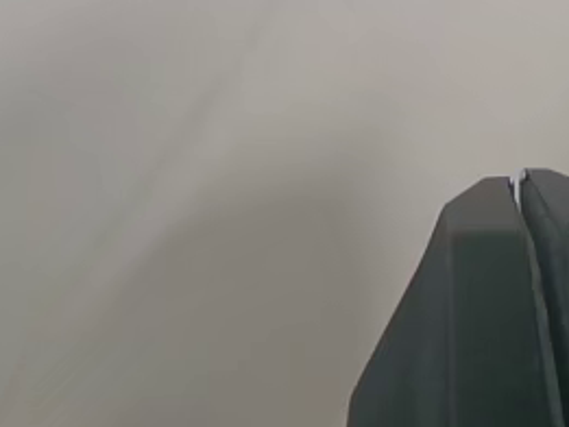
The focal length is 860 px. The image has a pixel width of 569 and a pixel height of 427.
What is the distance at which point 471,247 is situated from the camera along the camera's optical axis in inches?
2.86

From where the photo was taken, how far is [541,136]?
148 mm

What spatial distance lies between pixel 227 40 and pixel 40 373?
2.66 inches

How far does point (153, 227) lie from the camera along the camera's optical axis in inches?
5.56

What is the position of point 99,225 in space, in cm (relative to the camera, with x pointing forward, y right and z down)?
(14.2, -2.8, 0.1)

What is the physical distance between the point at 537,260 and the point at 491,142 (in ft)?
0.257

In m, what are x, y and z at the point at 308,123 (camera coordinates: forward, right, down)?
(0.151, 0.005, -0.016)

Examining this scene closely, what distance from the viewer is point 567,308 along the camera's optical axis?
0.212ft

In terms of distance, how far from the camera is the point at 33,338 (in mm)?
131

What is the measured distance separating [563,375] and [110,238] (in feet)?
0.303

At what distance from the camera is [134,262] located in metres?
0.137

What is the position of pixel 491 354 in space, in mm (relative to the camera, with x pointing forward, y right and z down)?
(62, 15, 10)

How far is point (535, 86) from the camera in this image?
15.4cm

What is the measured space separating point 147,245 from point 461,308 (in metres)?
0.080

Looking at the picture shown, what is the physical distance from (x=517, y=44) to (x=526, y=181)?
0.082m

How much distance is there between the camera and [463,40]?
0.522 feet

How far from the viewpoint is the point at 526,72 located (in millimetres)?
155
